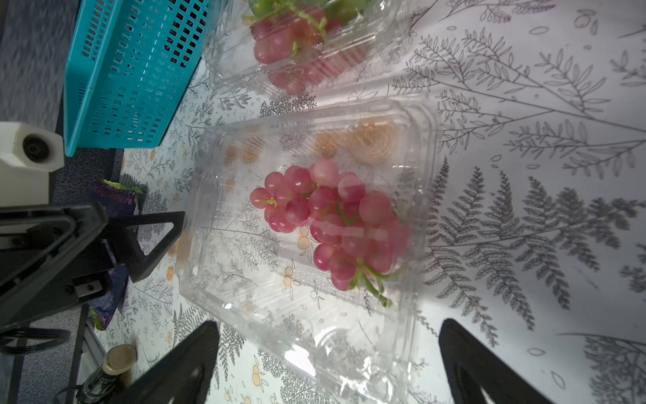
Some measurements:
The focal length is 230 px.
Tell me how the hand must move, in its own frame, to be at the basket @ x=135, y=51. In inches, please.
Left by 9.9 inches, up by 4.8 inches and forward by 11.1 inches
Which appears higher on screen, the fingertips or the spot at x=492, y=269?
The spot at x=492, y=269
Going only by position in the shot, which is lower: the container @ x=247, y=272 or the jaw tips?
The jaw tips
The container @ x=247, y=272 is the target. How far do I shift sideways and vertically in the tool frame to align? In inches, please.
Left by 3.3 inches and down by 3.2 inches
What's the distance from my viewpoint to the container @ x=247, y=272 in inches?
Approximately 9.4 inches
